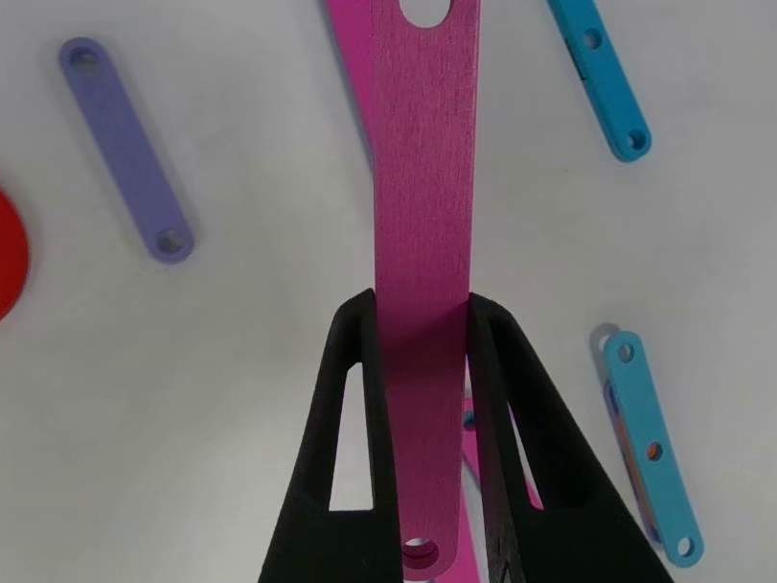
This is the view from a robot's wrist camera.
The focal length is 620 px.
**Depth of the purple strip at x=125, y=150 from the viewer in cm?**
23.3

**Depth of the pink strip at x=424, y=193 from the viewer in cm?**
11.7

**Depth of the blue strip at x=651, y=449 from the viewer in cm?**
29.6

**Depth of the red curve from the viewer in cm?**
22.2

**Does a 4.1 centimeters opening suffice to grasp the purple strip at x=125, y=150 across its width? (yes/no)**
Yes.

**Distance between the pink strip at x=424, y=193 and the purple strip at x=125, y=150 please
(in cm)**
16.2

**what length is the purple strip at x=125, y=150
(in cm)**
9.1

